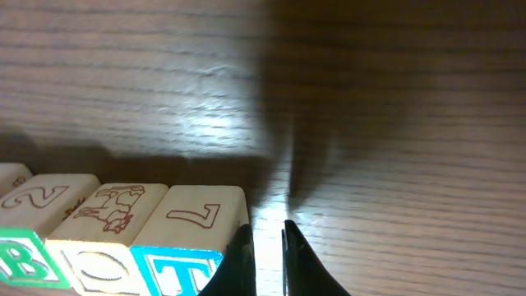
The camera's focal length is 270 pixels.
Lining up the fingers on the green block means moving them 8.2cm left and 0.8cm down.
